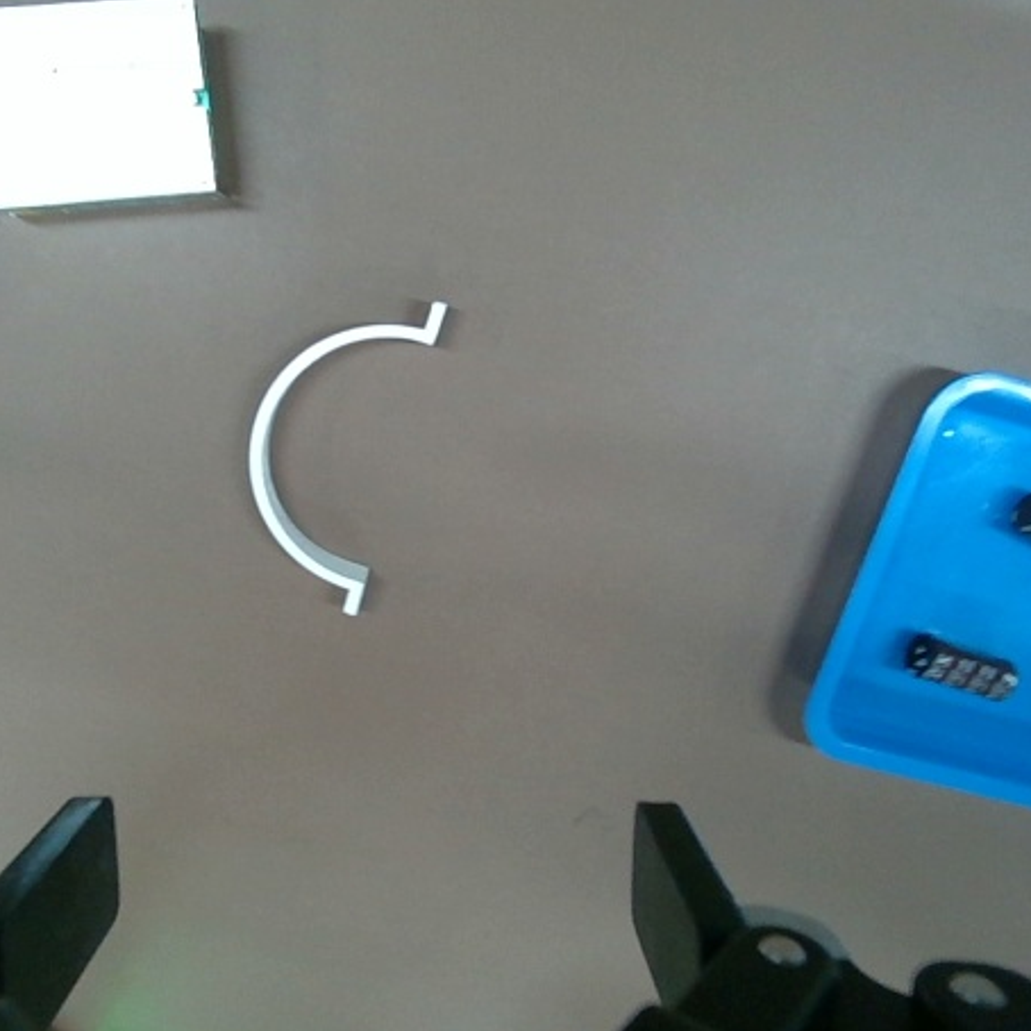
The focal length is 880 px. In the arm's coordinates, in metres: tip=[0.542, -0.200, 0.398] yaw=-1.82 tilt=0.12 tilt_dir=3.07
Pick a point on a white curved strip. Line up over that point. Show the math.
White curved strip: at (303, 550)
Where the gripper would land: (399, 482)
Gap right in the image ≈ -0.061 m
Gap up in the image ≈ -0.037 m
Image right, in the arm's axes = (cos(yaw), sin(yaw)) = (cos(-1.82), sin(-1.82)) = (-0.247, -0.969)
Image up, in the arm's axes = (-sin(yaw), cos(yaw)) = (0.969, -0.247)
Move = gap right × image right + gap up × image up = -0.061 × (-0.247, -0.969) + (-0.037) × (0.969, -0.247) = (-0.021, 0.068) m
Target = tip + move = (0.542, -0.200) + (-0.021, 0.068) = (0.521, -0.132) m
Distance to move = √((-0.021)² + 0.068²) = 0.071 m
Lined up already (within 0.02 m)? 0.071 ≥ 0.02, so no
